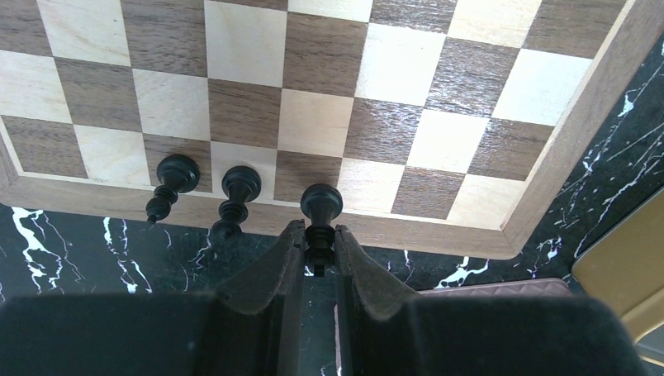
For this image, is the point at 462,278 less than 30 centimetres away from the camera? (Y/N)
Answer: Y
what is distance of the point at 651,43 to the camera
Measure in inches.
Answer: Looks like 5.5 inches.
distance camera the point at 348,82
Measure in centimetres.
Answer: 14.7 centimetres or so.
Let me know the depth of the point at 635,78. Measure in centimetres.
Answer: Around 17.5 centimetres.
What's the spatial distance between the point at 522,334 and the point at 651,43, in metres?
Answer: Somewhere around 0.168 metres.
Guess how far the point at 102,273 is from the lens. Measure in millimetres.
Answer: Approximately 249 millimetres.
